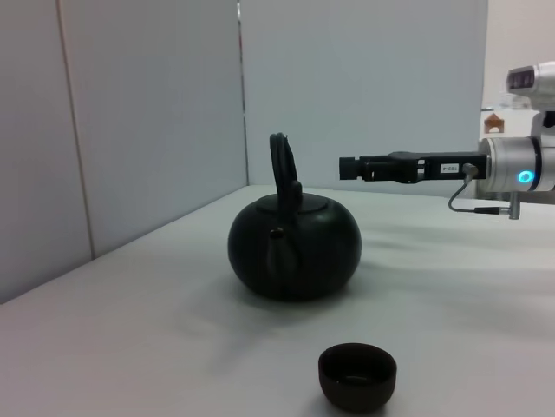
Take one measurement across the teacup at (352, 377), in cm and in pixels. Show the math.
Physical size: about 4.9 cm
Edges: (319, 375), (396, 380)
Apparent size = sqrt((396 - 319)^2 + (380 - 375)^2) = 77 px
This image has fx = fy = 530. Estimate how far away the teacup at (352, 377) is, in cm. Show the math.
Depth = focal length * physical size / apparent size = 530 * 4.9 / 77 = 33.7 cm
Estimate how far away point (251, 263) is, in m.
0.49
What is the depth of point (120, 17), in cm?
65.0
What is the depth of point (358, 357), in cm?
36.6
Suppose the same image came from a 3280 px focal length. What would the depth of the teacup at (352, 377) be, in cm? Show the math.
Depth = focal length * physical size / apparent size = 3280 * 4.9 / 77 = 208.7 cm
